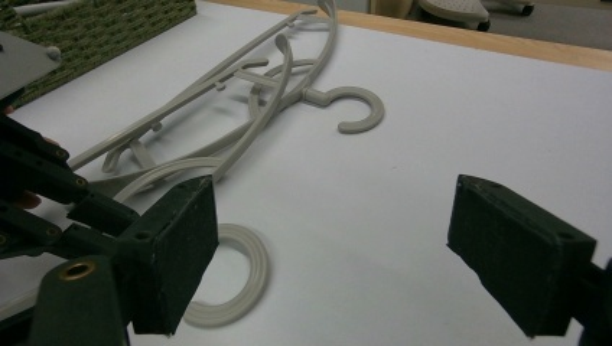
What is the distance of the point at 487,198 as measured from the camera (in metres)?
0.082

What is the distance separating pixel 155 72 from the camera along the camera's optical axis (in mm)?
384

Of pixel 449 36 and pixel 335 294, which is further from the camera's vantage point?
pixel 449 36

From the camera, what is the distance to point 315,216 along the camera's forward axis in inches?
8.79

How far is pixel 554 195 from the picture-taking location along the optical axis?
21.8 cm

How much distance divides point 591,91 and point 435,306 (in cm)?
27.3

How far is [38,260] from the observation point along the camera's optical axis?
0.217 metres

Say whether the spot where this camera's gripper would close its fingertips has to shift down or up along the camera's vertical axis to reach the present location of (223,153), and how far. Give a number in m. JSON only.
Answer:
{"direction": "up", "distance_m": 0.023}

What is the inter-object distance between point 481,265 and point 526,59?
0.348 meters

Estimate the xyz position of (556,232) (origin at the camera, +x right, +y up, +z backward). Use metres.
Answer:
(0.054, -0.013, -0.067)

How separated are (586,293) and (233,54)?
1.336 feet

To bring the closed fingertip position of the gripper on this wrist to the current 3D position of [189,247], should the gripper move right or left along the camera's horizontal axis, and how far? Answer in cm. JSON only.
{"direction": "left", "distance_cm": 3.8}

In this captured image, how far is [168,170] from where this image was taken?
25.2 centimetres

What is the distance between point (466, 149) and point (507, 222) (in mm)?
200

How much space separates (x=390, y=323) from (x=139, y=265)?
14.8cm

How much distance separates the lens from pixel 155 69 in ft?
1.277

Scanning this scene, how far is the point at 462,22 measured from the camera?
5.363 feet

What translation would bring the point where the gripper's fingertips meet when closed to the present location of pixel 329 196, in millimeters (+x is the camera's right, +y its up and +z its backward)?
(9, -11, -122)

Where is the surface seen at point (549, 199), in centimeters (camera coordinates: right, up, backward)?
(16.9, -1.9, -21.6)

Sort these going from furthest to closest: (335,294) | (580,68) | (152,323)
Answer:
1. (580,68)
2. (335,294)
3. (152,323)

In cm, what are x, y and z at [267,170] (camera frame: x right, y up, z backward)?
(-3.1, 0.1, -25.7)

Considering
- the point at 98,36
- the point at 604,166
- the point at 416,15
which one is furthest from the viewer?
the point at 416,15

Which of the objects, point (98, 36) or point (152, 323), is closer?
point (152, 323)

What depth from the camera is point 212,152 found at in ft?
0.888

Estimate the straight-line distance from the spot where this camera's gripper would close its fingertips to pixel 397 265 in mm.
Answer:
107

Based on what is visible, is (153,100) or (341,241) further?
(153,100)

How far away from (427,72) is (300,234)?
23.4 centimetres
